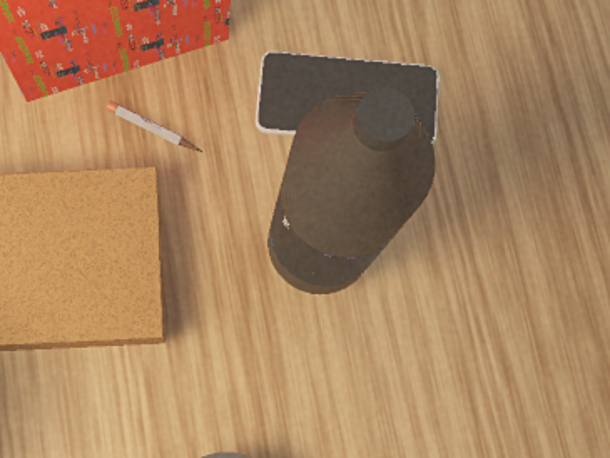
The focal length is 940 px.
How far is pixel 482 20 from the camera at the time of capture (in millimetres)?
862

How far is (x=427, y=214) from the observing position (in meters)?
0.815

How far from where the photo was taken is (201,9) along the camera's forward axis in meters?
0.758

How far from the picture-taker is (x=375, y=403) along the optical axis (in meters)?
0.774

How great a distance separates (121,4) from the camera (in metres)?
0.700

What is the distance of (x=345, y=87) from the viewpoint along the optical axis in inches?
32.54

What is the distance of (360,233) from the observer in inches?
22.51

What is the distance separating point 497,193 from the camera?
0.826 m
